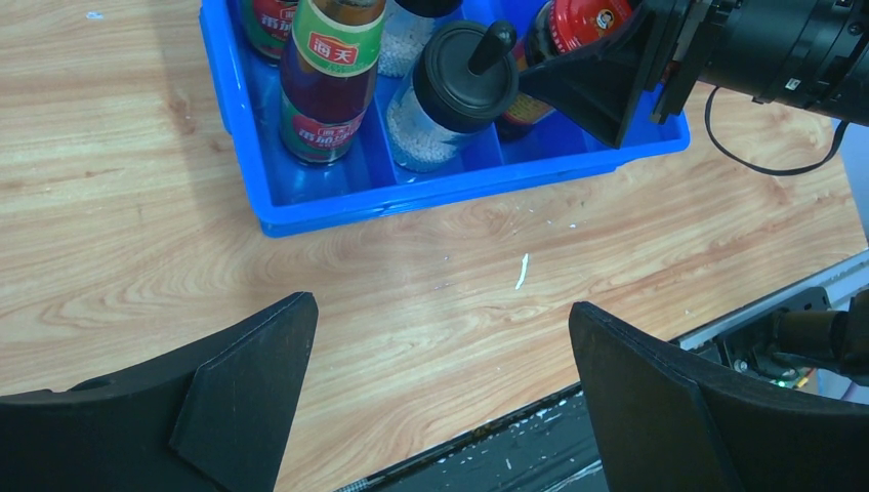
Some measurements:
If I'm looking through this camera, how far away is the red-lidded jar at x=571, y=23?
The camera sees the red-lidded jar at x=571, y=23 at a depth of 10.2 inches.
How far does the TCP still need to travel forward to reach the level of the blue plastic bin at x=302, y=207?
Depth-wise, along the approach, the blue plastic bin lies in front of the fingers by 3.6 inches.
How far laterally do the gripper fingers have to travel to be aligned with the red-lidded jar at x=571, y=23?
Measured sideways from the fingers, the position of the red-lidded jar at x=571, y=23 is 2.9 inches right.
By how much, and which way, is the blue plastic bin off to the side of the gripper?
To be in line with the blue plastic bin, the fingertips should slide 3.1 inches left.
